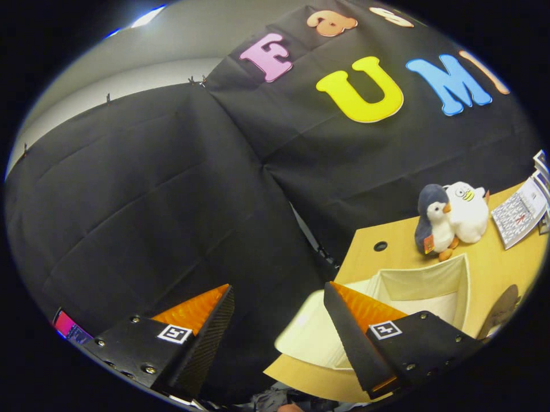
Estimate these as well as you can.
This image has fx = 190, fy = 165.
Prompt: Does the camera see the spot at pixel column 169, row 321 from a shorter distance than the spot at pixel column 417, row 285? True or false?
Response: True

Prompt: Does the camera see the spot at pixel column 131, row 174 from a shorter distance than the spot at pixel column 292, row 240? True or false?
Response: True

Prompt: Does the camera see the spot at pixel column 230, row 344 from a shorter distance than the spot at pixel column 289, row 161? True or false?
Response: True

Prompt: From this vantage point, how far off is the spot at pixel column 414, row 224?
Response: Around 55.6 cm

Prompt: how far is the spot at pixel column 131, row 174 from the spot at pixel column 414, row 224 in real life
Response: Around 108.2 cm

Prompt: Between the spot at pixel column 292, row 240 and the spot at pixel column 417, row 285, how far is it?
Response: Around 68.4 cm

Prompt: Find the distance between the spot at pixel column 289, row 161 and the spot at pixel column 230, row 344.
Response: Around 102.0 cm

